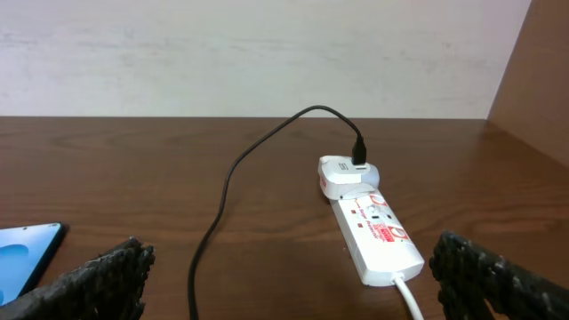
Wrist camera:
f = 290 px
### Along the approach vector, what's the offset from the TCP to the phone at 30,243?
That'd be 15.9 cm.

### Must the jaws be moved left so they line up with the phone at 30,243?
yes

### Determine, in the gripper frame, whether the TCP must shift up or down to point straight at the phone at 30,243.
Move down.

